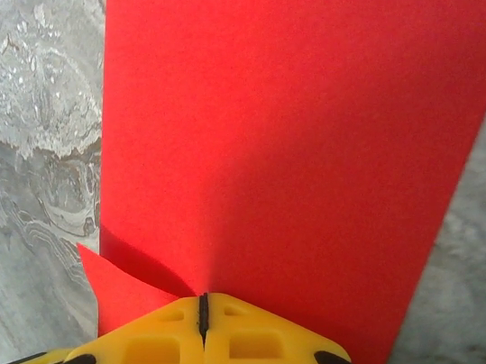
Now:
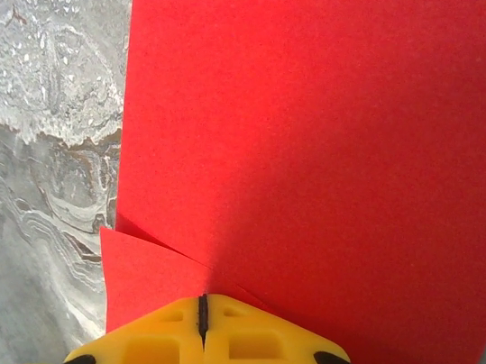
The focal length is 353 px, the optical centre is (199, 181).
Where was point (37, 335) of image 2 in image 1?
[44, 340]
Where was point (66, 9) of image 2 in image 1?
[50, 34]
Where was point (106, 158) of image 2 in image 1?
[91, 165]
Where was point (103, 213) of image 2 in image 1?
[91, 216]
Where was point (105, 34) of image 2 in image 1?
[83, 53]
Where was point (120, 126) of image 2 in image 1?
[100, 135]
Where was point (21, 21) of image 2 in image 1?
[14, 48]
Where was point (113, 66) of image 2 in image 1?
[90, 81]
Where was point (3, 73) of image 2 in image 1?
[2, 96]
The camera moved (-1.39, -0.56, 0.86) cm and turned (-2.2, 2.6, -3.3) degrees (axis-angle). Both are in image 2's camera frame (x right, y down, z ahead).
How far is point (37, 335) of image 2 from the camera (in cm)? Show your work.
Same point in image 1: (44, 340)
Lens distortion: small
Corrected for the turn = (44, 340) rotated by (2.2, -2.6, 3.3) degrees = (19, 318)
Disparity in x = 19 - 37 = -18 px
Pixels from centre = 19 - 199 = -180 px
Depth = (focal length × move right - pixels from centre × move ahead) / disparity = (353 × (-1.39) - (-180) × 0.86) / (-18) = (-490.67 - (-154.8)) / (-18) = -335.87 / (-18) = 18.7 cm
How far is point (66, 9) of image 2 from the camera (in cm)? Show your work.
Same point in image 1: (50, 34)
Lens distortion: small
Corrected for the turn = (50, 34) rotated by (2.2, -2.6, 3.3) degrees = (37, 5)
Disparity in x = 37 - 66 = -29 px
Pixels from centre = 37 - 199 = -162 px
Depth = (focal length × move right - pixels from centre × move ahead) / disparity = (353 × (-1.39) - (-162) × 0.86) / (-29) = (-490.67 - (-139.32)) / (-29) = -351.35 / (-29) = 12.1 cm
